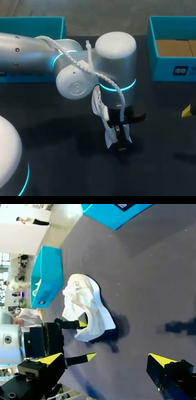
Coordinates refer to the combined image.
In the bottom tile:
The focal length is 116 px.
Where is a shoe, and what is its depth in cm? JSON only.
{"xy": [85, 306], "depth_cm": 34.3}
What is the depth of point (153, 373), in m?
0.088
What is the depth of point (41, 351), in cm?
21.3
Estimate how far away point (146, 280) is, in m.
0.282
